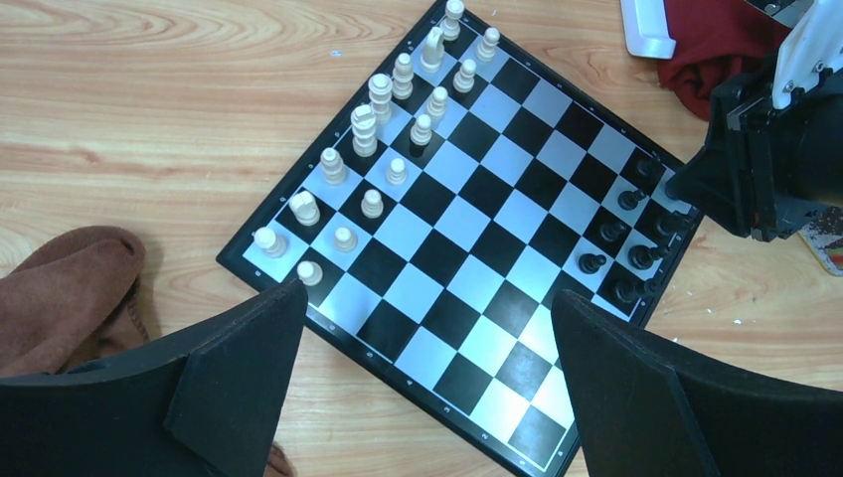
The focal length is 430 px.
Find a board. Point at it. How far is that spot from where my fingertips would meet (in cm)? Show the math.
Where the fingertips would meet: pixel (427, 296), depth ≈ 14.9 cm
Board: pixel (431, 300), depth ≈ 30.5 cm
Ahead = object depth - fingertip depth = 30.5 - 14.9 = 15.6 cm
Right of the fingertips ≈ 0.3 cm
Down from the fingertips ≈ 2.2 cm
Distance = √(ahead² + right² + down²) = √(15.6² + 0.3² + 2.2²) = 15.8 cm
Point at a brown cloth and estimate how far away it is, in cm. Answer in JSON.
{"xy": [72, 322], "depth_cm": 25.5}
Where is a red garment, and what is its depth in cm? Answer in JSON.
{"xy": [724, 34], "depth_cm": 33.3}
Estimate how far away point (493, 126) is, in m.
0.34
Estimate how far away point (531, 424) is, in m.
0.30
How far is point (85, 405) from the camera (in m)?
0.06
